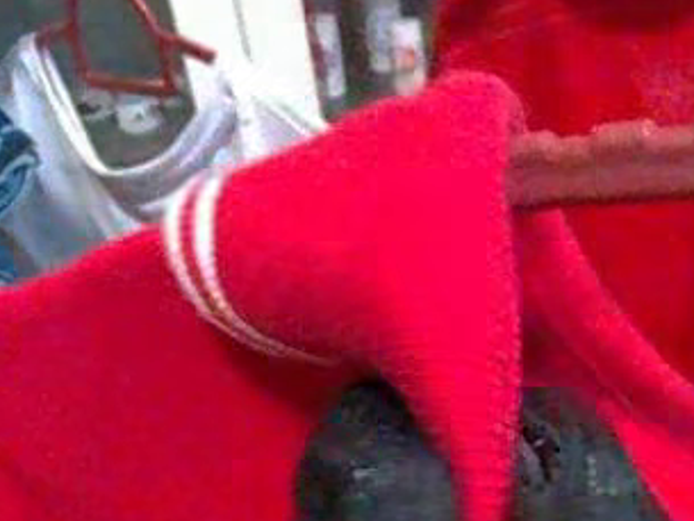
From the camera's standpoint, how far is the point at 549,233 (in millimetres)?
96

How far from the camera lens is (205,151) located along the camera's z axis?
481mm

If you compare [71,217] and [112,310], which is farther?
[71,217]

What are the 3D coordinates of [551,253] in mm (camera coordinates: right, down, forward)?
(22, -1, 98)

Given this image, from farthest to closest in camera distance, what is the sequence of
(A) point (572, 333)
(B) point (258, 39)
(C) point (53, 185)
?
(B) point (258, 39)
(C) point (53, 185)
(A) point (572, 333)

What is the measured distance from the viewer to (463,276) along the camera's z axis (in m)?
0.076

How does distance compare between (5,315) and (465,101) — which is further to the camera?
(5,315)

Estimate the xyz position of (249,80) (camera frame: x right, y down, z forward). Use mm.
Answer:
(-48, -88, 470)

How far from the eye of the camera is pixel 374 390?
3.25 inches

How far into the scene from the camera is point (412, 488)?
0.217 ft

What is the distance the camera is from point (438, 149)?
0.270 feet

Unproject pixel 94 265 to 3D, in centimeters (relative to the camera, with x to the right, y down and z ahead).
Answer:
(-3.1, 0.1, 11.8)

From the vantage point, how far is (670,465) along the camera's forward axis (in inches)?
3.89

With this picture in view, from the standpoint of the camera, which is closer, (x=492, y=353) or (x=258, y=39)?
(x=492, y=353)

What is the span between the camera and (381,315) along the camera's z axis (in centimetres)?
7.7

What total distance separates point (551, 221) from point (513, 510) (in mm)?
36

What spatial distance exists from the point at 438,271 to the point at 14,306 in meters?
0.075

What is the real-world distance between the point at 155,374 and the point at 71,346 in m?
0.014

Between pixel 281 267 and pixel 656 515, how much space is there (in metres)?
0.040

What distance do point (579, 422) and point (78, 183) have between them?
494 millimetres

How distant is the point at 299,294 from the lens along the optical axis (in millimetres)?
85

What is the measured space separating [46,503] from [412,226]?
0.087 m

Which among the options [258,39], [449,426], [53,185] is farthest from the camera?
[258,39]
